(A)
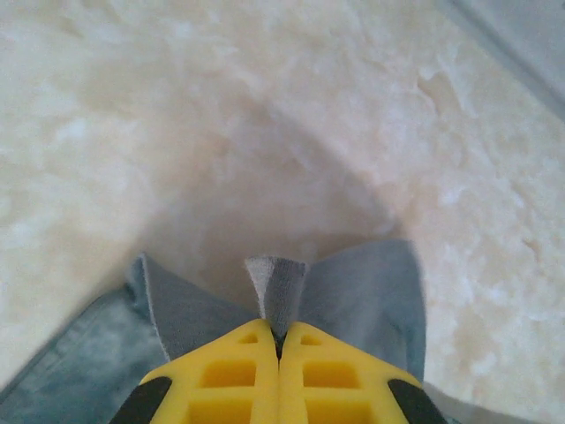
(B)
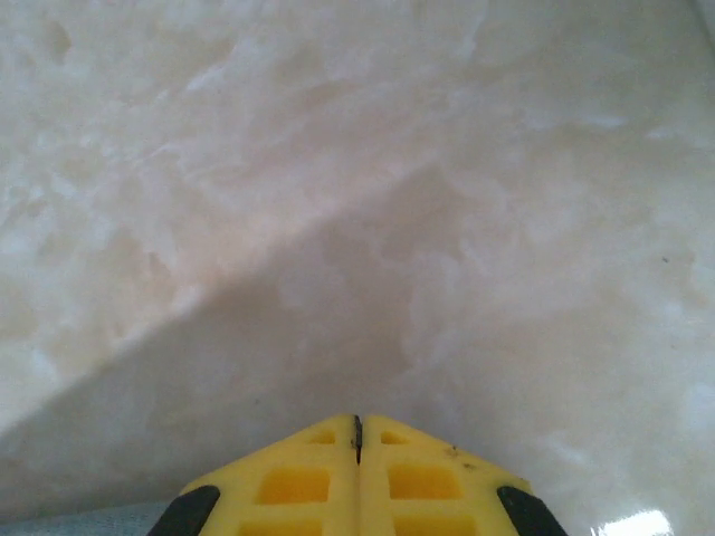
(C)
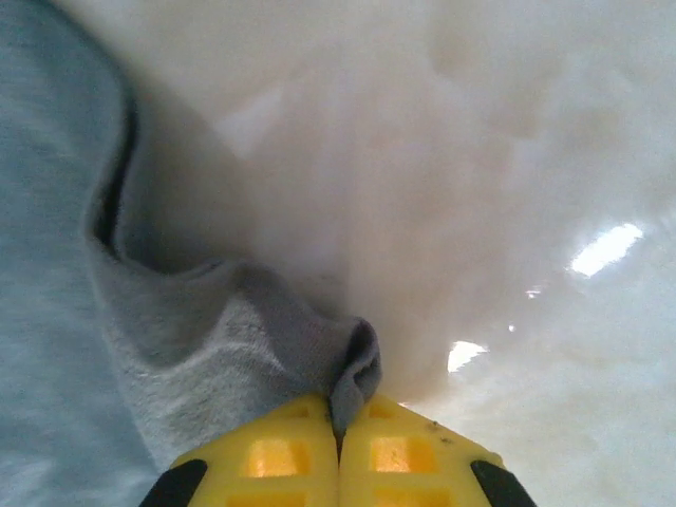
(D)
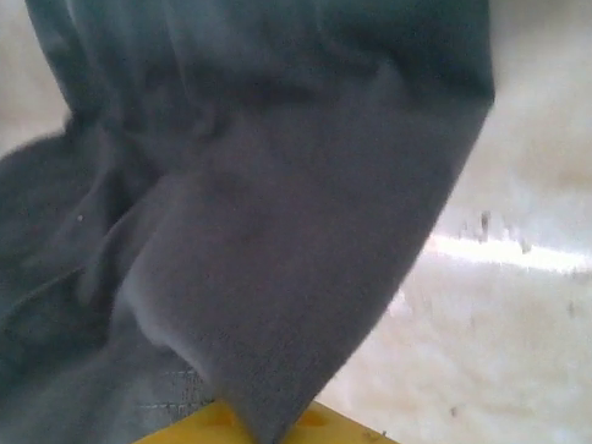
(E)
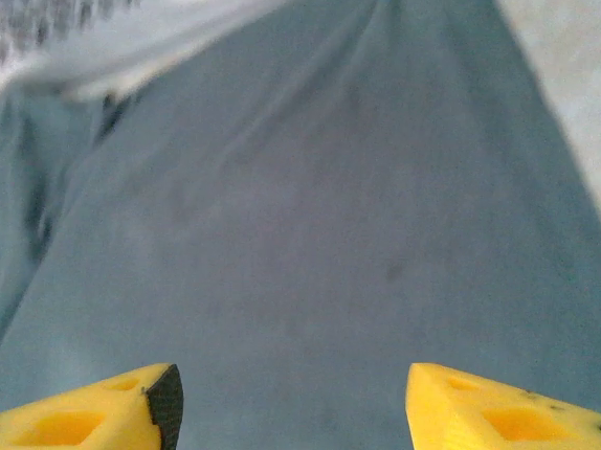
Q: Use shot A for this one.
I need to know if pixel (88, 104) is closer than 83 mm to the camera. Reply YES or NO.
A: NO
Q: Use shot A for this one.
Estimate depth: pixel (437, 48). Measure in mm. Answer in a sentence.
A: Its depth is about 258 mm.
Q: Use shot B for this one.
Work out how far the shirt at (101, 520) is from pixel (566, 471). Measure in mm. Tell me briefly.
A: Estimated: 195 mm.
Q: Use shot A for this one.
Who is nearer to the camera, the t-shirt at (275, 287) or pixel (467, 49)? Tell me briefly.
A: Going with the t-shirt at (275, 287).
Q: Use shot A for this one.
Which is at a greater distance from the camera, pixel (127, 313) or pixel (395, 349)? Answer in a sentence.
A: Pixel (395, 349) is deeper.
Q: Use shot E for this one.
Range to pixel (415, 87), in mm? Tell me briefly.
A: 291 mm.
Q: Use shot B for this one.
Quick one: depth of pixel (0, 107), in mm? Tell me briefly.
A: Estimated at 200 mm.
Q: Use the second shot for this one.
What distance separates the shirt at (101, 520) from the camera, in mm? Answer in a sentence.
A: It's about 190 mm away.
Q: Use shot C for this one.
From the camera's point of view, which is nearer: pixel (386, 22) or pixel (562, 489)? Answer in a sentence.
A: Pixel (386, 22) is closer to the camera.
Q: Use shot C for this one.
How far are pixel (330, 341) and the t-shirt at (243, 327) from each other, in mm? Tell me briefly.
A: About 18 mm.
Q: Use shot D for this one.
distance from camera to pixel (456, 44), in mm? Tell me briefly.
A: Close to 168 mm.
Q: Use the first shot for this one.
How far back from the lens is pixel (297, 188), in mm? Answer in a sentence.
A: I'd estimate 223 mm.
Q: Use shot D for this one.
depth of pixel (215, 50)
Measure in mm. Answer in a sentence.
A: That's 210 mm.
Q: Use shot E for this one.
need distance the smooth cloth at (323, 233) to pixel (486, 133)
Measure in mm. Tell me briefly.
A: Estimated: 124 mm.
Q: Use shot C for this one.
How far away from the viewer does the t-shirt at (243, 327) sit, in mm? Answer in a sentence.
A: The t-shirt at (243, 327) sits about 87 mm away.
